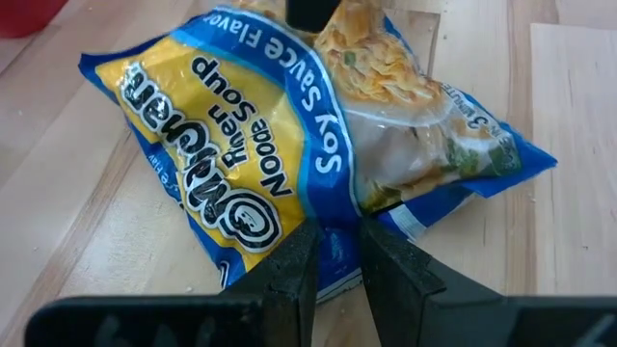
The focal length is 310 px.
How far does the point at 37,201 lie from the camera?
136mm

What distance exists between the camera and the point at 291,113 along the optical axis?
0.339 feet

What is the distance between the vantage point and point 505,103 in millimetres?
137

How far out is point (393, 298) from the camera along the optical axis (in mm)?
71

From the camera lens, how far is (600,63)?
0.14 m

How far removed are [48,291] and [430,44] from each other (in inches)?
7.82

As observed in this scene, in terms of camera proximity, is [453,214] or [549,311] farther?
[453,214]

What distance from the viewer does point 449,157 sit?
9.7cm

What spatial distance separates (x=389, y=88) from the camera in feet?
0.33

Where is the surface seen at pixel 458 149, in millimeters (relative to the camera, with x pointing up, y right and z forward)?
(8, 46, 97)

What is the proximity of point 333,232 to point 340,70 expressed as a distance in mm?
52

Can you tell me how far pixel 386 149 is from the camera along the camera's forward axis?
96mm

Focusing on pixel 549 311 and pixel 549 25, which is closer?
pixel 549 311

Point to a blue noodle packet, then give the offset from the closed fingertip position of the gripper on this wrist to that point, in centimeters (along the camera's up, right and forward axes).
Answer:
(318, 145), offset (2.9, -0.8, -1.2)

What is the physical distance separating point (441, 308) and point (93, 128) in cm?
16.9

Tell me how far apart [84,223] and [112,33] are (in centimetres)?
12.0

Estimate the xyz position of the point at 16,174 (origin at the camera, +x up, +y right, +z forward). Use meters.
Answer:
(0.001, -0.136, 0.143)

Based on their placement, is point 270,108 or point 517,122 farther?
point 517,122
